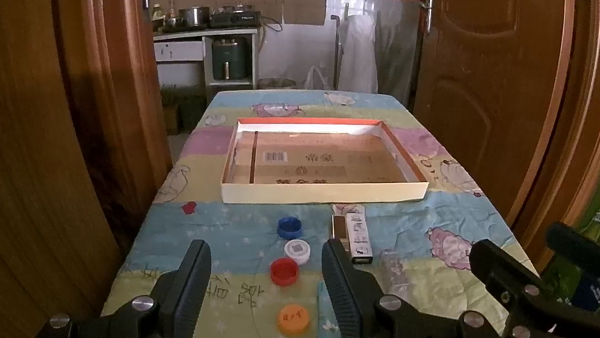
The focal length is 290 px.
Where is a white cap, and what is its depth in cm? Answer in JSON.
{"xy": [298, 250], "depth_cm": 31.4}
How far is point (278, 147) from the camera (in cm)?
52.4
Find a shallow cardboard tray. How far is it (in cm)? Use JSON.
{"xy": [323, 192], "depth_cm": 38.6}
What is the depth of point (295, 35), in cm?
208.6
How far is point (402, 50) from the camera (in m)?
1.49
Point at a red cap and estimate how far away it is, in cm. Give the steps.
Pixel: (285, 271)
Edges: (269, 274), (299, 269)
Size in the image = √((299 - 269)² + (274 - 269)²) = 30 px
Physical size ≈ 3.1 cm
Distance from the camera = focal length × physical size / size in the image = 290 × 3.1 / 30 = 30.0 cm
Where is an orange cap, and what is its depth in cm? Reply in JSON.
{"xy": [294, 319], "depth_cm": 24.1}
